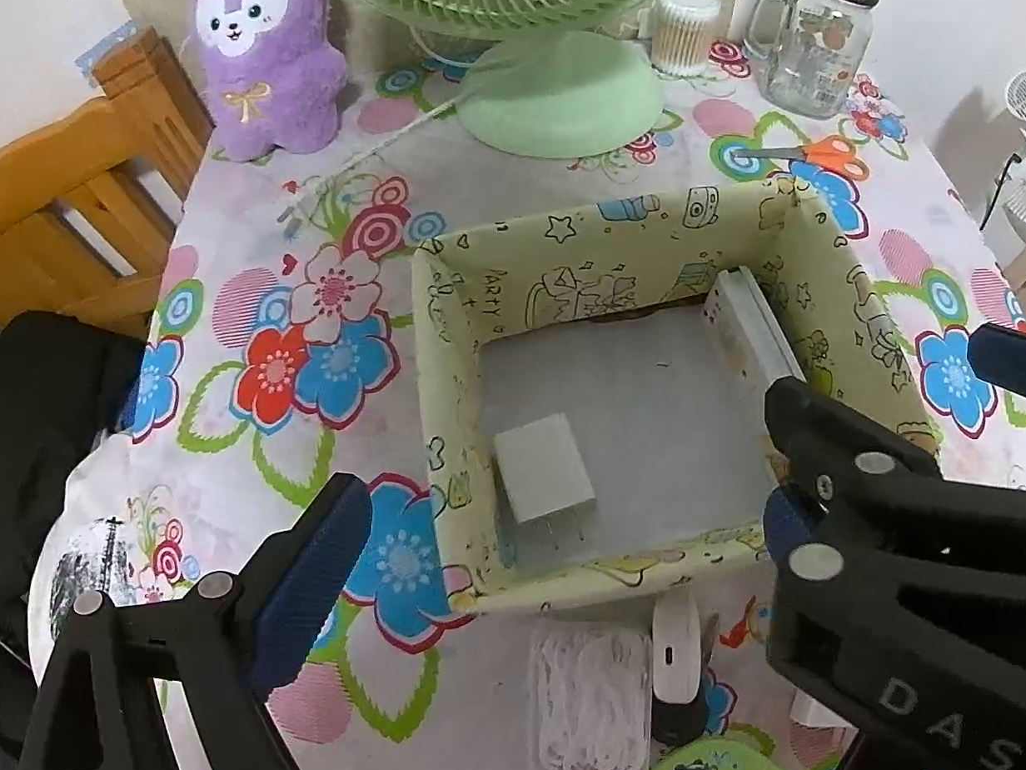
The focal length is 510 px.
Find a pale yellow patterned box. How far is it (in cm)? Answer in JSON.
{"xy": [500, 279], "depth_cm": 23.7}
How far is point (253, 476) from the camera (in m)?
0.260
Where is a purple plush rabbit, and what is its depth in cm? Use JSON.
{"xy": [274, 68], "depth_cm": 31.1}
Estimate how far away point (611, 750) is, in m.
0.182
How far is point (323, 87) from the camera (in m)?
0.347
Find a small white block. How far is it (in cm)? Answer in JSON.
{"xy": [542, 471], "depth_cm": 23.3}
